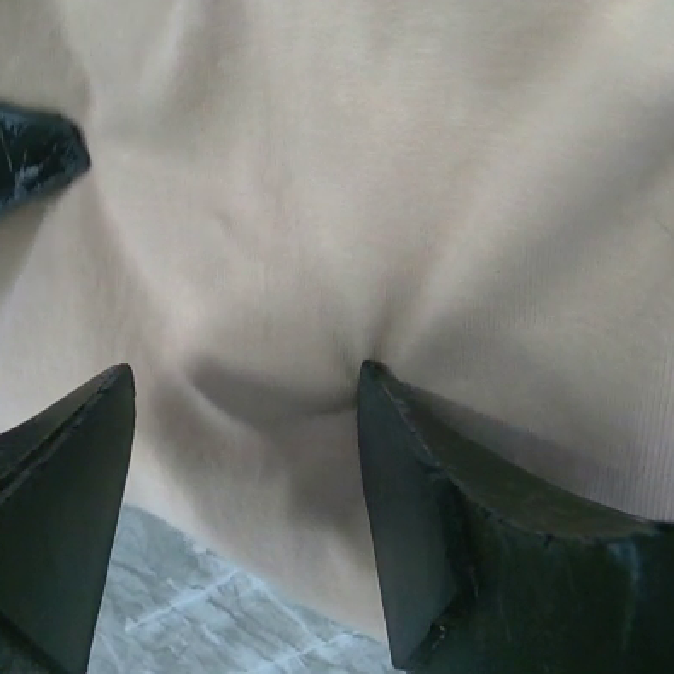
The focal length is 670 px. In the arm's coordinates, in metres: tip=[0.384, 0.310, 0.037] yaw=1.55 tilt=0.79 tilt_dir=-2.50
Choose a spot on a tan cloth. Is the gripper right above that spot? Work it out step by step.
Tan cloth: at (471, 140)
Spot straight below the gripper: (259, 372)
Gap right in the image ~ 0.045 m
Gap up in the image ~ 0.053 m
Image right, in the arm's axes = (cos(yaw), sin(yaw)) = (cos(1.55), sin(1.55)) = (0.021, 1.000)
Image up, in the arm's axes = (-sin(yaw), cos(yaw)) = (-1.000, 0.021)
Move = gap right * image right + gap up * image up = 0.045 * (0.021, 1.000) + 0.053 * (-1.000, 0.021) = (-0.052, 0.046) m
Goal = tip + move = (0.384, 0.310) + (-0.052, 0.046) = (0.332, 0.356) m
Distance to move = sqrt((-0.052)**2 + 0.046**2) = 0.069 m
Lined up (within 0.02 m)? 0.069 >= 0.02, so no
